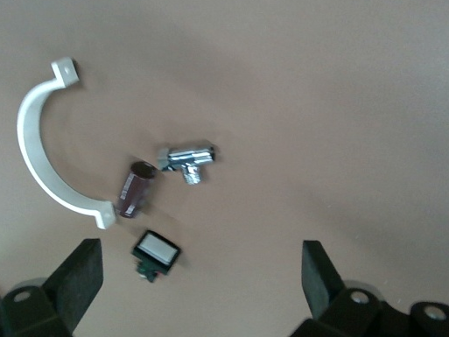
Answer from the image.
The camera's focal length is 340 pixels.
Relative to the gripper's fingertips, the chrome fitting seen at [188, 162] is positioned two centimetres left, one centimetre up and eighteen centimetres forward.
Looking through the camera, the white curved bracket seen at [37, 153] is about forty-one centimetres away.
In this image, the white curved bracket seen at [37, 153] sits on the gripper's left.
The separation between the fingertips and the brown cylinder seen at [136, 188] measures twenty-one centimetres.
